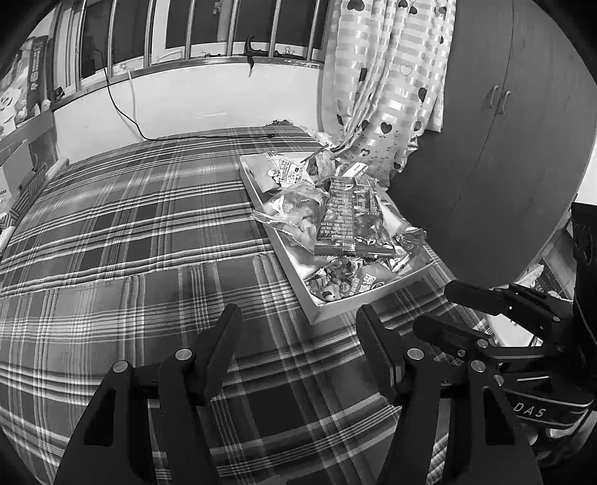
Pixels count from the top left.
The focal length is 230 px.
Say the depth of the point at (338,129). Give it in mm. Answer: 735 millimetres.
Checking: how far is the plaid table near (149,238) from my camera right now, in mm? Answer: 239 millimetres.
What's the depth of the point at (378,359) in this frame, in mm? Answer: 81 millimetres.
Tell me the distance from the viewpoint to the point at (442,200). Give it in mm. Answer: 827 millimetres.
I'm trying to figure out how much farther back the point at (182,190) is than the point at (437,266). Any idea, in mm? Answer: 49 millimetres.
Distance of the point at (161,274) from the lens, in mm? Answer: 207 millimetres.
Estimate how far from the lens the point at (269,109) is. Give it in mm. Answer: 706 millimetres.
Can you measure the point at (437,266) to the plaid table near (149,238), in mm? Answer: 371 millimetres.
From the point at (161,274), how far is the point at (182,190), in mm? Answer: 164 millimetres.
